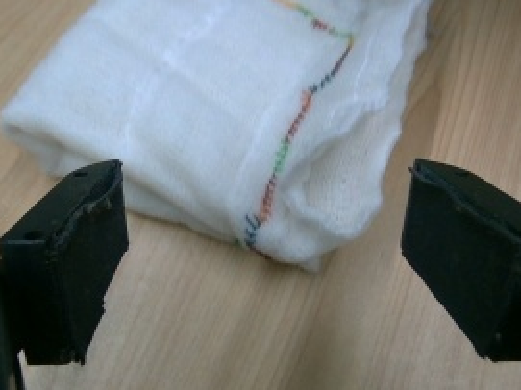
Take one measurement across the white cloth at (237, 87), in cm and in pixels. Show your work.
Physical size ≈ 13.5 cm
Endpoints: (61, 39), (398, 132)
Apparent size = √((398 - 61)² + (132 - 39)²) = 350 px
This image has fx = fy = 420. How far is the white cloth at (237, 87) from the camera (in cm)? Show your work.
Depth = focal length · physical size / apparent size = 420 · 13.5 / 350 = 16.2 cm
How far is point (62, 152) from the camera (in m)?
0.160
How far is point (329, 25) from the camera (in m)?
0.177
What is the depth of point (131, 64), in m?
0.158
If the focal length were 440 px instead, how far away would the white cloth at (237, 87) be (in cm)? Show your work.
Depth = focal length · physical size / apparent size = 440 · 13.5 / 350 = 17.0 cm
